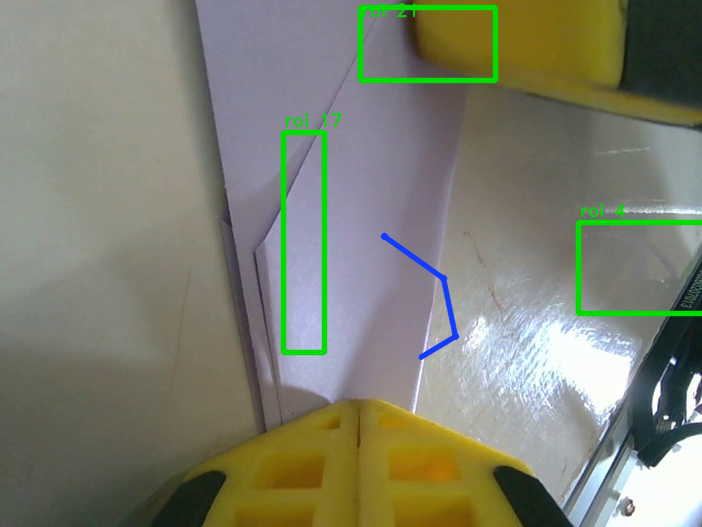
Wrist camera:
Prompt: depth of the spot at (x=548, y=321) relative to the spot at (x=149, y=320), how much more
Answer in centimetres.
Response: From the viewpoint, the spot at (x=548, y=321) is farther than the spot at (x=149, y=320) by approximately 9.0 cm.

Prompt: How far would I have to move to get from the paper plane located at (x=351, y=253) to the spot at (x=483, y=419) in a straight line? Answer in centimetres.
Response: The paper plane located at (x=351, y=253) and the spot at (x=483, y=419) sit about 8.0 cm from each other.

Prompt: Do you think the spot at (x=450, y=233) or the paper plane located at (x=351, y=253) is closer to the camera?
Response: Of the spot at (x=450, y=233) and the paper plane located at (x=351, y=253), nearest the camera position is the paper plane located at (x=351, y=253).

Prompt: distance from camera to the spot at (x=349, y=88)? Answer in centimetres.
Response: From the lens, the spot at (x=349, y=88) is about 8.2 cm away.

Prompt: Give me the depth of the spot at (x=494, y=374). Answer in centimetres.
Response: The camera sees the spot at (x=494, y=374) at a depth of 13.5 cm.

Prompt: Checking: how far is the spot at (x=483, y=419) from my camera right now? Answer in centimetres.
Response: The estimated depth of the spot at (x=483, y=419) from the camera is 13.5 cm.

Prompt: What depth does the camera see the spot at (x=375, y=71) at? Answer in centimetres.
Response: Seen from the camera, the spot at (x=375, y=71) lies at a depth of 8.6 cm.

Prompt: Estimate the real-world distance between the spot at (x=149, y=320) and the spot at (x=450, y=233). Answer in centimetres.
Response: Taking depth into account, the spot at (x=149, y=320) and the spot at (x=450, y=233) are 7.3 cm apart.

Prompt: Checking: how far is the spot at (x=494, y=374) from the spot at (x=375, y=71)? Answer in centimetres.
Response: The distance of the spot at (x=494, y=374) from the spot at (x=375, y=71) is about 9.7 cm.

